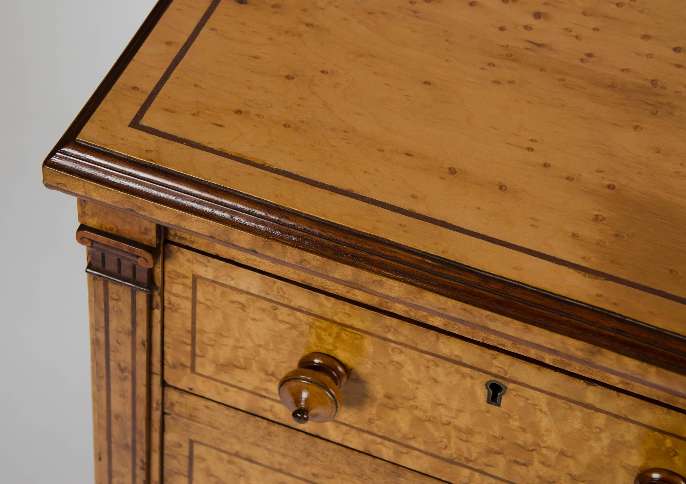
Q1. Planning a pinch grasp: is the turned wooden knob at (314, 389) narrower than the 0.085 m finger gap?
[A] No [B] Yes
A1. [B] Yes

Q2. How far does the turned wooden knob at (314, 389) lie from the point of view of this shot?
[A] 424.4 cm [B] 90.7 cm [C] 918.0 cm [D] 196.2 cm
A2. [B] 90.7 cm

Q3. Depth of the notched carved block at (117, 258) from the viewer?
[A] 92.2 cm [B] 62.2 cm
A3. [A] 92.2 cm

